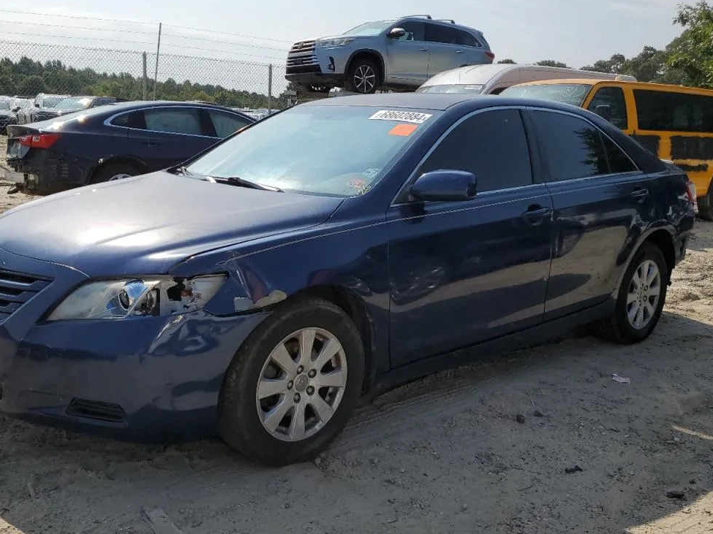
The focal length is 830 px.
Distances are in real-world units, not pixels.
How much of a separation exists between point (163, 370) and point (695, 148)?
10872 millimetres

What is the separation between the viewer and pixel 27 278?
11.2 feet

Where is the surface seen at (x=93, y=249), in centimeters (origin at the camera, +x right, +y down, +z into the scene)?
(-110, -7, 343)

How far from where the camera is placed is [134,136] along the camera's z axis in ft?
32.5

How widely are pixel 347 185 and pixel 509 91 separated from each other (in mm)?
7357

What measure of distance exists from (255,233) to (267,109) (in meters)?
16.1

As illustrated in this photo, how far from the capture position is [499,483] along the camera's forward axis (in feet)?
12.3

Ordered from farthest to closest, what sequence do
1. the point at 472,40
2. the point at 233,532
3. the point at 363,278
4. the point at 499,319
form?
the point at 472,40, the point at 499,319, the point at 363,278, the point at 233,532

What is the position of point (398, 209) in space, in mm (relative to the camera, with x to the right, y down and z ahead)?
(204, -283, 4085)

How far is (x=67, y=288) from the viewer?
3.27 m

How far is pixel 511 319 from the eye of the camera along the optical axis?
4.75 m

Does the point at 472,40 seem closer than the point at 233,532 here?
No

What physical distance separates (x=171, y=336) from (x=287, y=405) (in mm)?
645

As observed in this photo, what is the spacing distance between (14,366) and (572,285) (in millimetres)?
3333

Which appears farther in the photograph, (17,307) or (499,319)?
(499,319)

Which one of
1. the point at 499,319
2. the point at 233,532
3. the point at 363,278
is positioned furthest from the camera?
the point at 499,319

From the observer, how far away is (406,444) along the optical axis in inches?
160

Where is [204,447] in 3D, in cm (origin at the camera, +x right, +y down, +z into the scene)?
(-71, 84, 383)

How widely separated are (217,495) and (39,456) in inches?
33.6

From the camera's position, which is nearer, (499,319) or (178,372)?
(178,372)

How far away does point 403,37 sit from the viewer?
51.4 ft

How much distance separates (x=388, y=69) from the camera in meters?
15.4

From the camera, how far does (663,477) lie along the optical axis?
13.0 ft
